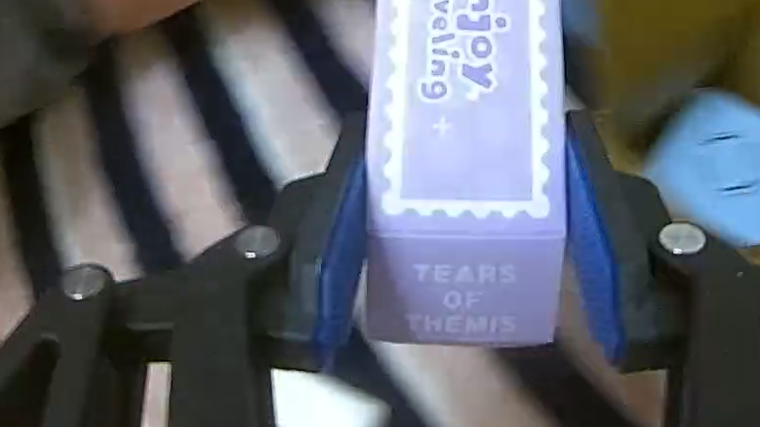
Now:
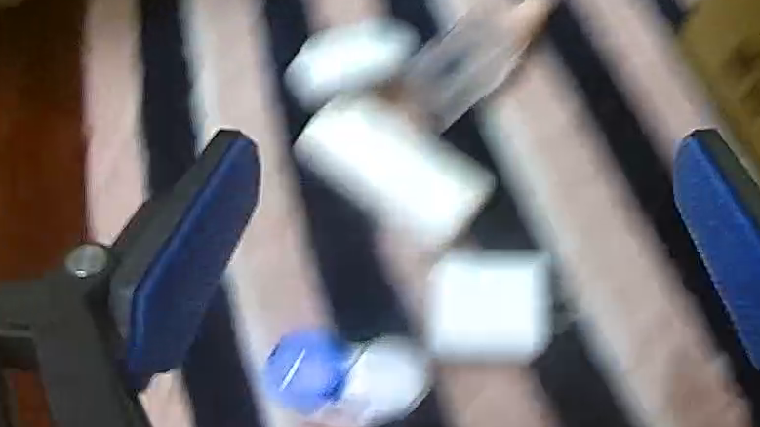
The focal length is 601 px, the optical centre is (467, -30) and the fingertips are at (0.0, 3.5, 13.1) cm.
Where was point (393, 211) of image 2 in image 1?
out of view
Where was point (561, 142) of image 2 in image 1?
[443, 351]
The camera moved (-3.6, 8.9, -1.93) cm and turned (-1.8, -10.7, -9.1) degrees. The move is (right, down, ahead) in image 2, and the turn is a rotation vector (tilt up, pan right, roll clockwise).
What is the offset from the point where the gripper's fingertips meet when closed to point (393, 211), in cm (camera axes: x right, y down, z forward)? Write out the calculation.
Same point in image 1: out of view, so can't triangulate
Depth ≈ 23.8 cm
Right of the camera ≈ -3.1 cm
Down from the camera ≈ 10.2 cm
From the fingertips = (right, down, depth) - fingertips = (-3.1, 10.2, 23.8) - (0.0, 3.5, 13.1) = (-3.1, 6.7, 10.7) cm
Between the fingers? no
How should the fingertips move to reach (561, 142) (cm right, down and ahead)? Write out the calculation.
Same point in image 1: (443, 351)
Lens distortion: too large to triangulate
Depth ≈ 27.8 cm
Right of the camera ≈ 4.5 cm
Down from the camera ≈ 8.3 cm
From the fingertips = (right, down, depth) - fingertips = (4.5, 8.3, 27.8) - (0.0, 3.5, 13.1) = (4.5, 4.8, 14.7) cm
Between the fingers? no
